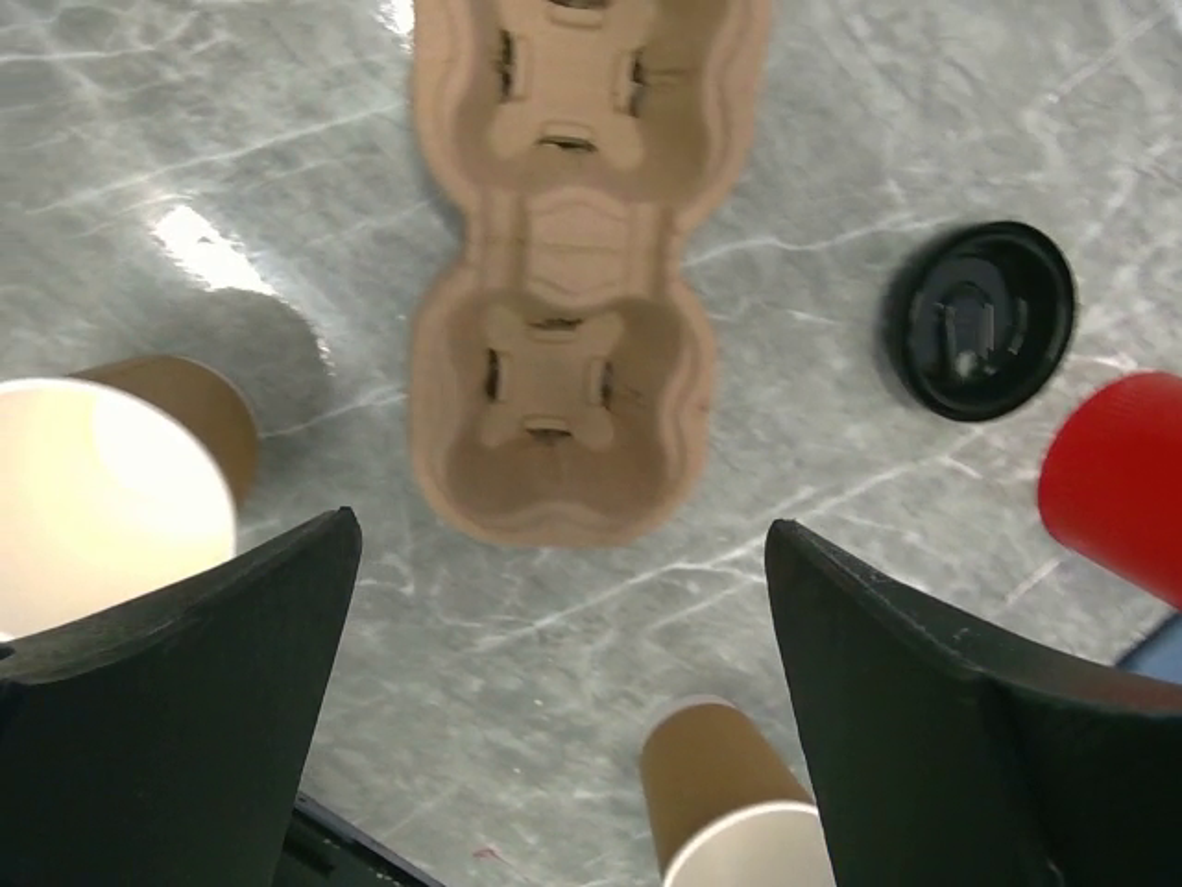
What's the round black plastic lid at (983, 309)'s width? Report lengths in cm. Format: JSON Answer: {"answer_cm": 8.9}
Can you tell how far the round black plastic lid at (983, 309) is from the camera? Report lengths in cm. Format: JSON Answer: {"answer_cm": 33.8}
